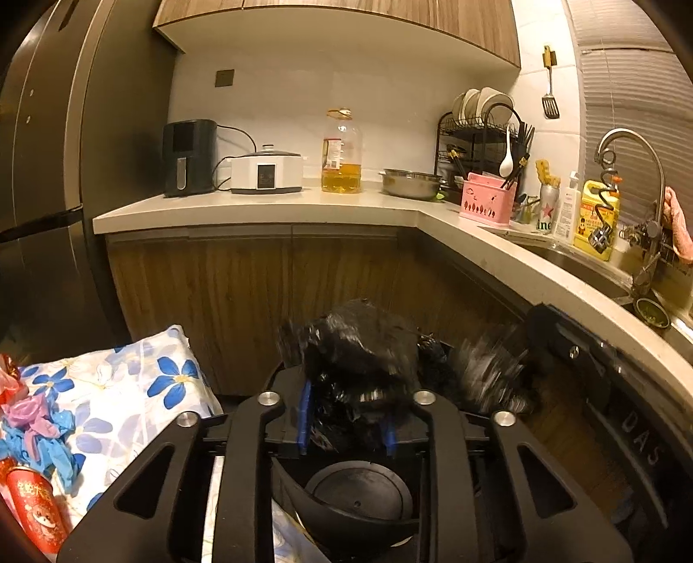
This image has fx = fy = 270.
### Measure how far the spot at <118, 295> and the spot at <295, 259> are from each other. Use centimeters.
62.8 centimeters

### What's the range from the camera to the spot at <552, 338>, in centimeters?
9.6 centimeters

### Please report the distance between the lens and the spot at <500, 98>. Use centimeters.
72.3 centimeters

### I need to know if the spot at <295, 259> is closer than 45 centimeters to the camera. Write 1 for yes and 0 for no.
0

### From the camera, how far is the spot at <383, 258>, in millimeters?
761 millimeters

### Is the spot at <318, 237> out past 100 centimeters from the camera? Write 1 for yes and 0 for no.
0

